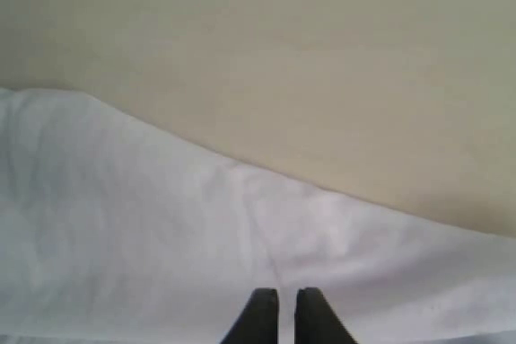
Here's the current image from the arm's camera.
Input: In a straight line, how far is the cloth at pixel (140, 237) from the fingertips?
A) 251 mm
B) 417 mm
C) 151 mm
D) 91 mm
Output: C) 151 mm
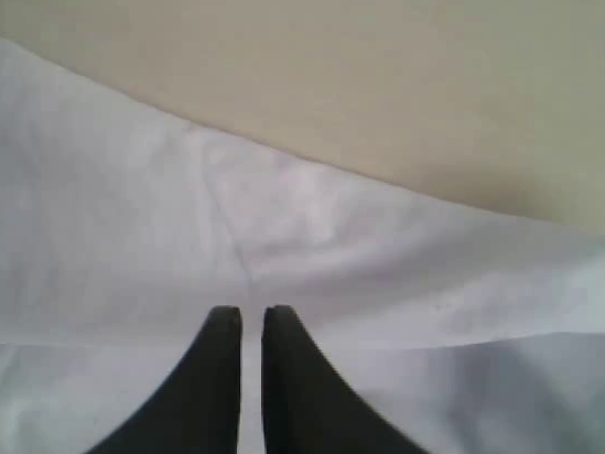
Input: In a straight line, how far is the cloth at pixel (79, 222) from the fingertips?
A) 147 mm
B) 82 mm
C) 472 mm
D) 263 mm
Output: A) 147 mm
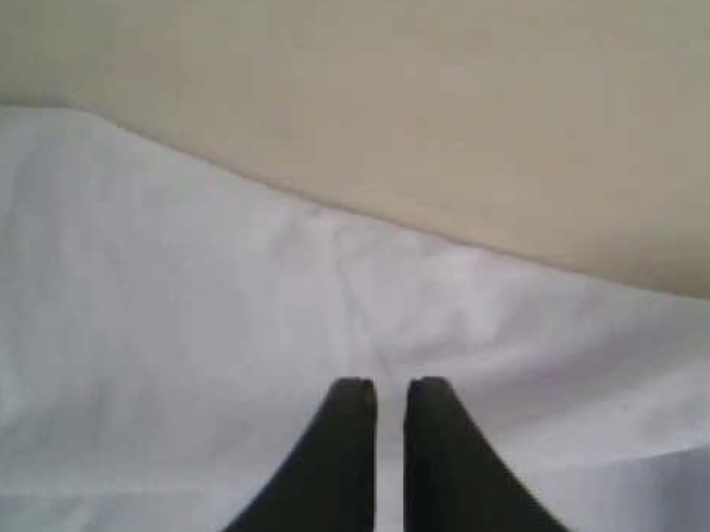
Input: In a straight line, how far is the cloth at pixel (130, 321) from the fingertips?
A) 183 mm
B) 300 mm
Output: A) 183 mm
